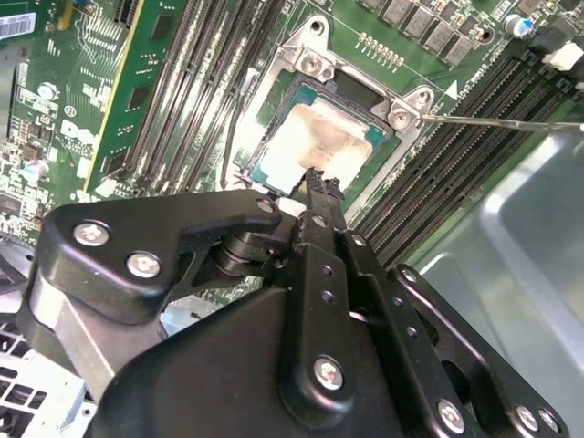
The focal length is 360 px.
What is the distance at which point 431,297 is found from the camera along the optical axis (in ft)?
0.37

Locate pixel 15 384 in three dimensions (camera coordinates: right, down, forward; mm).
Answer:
(-168, 103, 220)

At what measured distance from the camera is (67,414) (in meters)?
0.22

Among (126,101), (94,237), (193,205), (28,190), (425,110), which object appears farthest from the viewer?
(28,190)

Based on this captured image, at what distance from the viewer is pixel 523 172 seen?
17.8 cm

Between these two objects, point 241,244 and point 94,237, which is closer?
point 94,237

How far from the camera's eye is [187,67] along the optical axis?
0.15 metres

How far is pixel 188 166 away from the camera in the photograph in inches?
7.17

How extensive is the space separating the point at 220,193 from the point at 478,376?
3.36 inches

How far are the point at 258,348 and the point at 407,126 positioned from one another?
0.423 feet

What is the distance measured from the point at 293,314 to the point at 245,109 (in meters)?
0.12

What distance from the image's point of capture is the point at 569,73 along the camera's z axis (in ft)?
0.46

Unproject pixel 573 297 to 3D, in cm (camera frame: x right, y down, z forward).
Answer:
(10.6, 3.0, 13.4)

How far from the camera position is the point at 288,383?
0.06 metres

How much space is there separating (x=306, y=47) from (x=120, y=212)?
10.6 cm

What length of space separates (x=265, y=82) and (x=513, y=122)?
0.10 meters

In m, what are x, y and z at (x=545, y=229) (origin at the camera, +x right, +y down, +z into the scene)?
(0.111, 0.005, 0.156)

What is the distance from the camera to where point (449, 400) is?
70mm

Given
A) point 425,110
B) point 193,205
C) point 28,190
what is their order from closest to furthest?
1. point 193,205
2. point 425,110
3. point 28,190

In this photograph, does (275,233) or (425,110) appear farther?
(425,110)

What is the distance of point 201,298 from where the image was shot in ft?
0.79

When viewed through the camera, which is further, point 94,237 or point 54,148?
point 54,148

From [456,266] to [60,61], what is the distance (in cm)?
21.3
